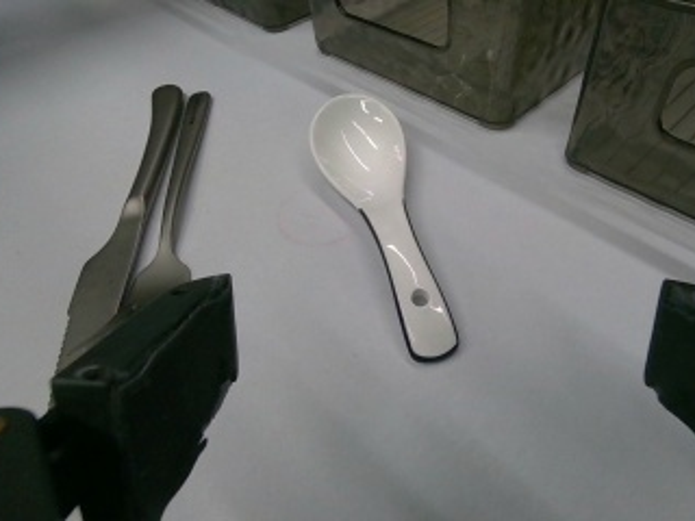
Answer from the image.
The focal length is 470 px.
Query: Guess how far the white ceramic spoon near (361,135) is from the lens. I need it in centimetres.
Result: 21.8 cm from the camera.
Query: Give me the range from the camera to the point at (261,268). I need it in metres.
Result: 0.193 m, roughly.
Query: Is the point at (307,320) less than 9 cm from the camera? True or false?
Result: false
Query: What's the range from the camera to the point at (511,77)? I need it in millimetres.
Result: Somewhere near 211 mm.
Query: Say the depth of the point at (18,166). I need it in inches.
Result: Its depth is about 10.4 in.
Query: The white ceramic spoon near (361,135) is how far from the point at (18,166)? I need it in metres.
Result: I get 0.184 m.
